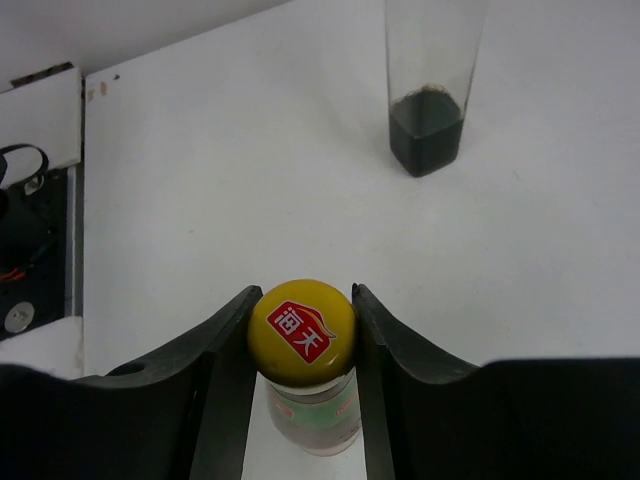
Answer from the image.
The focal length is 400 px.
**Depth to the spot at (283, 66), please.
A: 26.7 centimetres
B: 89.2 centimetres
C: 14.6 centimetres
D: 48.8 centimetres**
D

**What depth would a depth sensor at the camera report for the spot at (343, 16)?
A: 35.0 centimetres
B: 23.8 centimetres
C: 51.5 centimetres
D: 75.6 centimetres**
C

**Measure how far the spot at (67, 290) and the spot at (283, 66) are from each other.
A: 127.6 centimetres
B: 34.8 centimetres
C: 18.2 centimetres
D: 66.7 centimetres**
B

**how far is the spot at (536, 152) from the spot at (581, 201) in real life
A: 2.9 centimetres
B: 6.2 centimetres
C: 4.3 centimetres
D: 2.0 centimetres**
B

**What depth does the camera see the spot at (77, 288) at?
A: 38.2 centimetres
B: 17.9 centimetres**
A

